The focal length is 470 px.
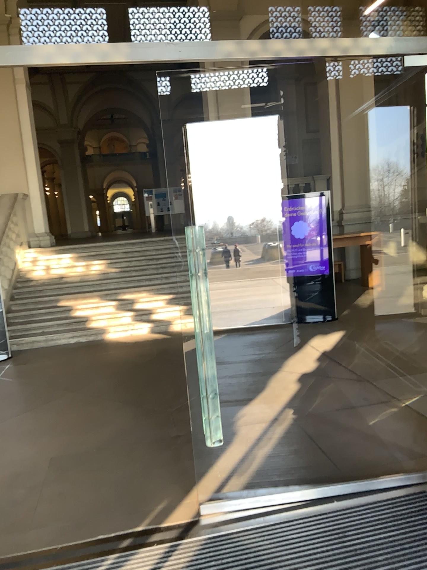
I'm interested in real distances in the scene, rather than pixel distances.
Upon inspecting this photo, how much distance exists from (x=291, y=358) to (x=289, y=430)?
5.14 ft

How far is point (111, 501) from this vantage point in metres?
2.72

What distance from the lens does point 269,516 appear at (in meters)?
2.45

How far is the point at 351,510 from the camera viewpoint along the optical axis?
8.06 feet

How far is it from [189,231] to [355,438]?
6.26ft

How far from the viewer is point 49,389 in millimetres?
4723

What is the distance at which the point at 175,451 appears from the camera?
3248mm

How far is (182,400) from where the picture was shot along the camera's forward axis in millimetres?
4176

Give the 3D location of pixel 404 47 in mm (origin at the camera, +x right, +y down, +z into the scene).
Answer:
(952, -1148, 2352)

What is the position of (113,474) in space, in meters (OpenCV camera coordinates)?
(-0.63, 1.24, 3.01)

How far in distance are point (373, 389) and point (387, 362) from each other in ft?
2.48

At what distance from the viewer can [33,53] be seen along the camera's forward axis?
2064mm

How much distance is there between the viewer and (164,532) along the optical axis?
2.43 metres

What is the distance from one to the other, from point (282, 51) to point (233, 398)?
2.86 m

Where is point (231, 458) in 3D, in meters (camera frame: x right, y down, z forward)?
(0.12, 1.17, 3.09)

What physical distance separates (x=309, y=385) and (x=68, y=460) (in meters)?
2.12

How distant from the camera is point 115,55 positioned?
6.86ft

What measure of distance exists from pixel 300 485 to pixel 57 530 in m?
1.34
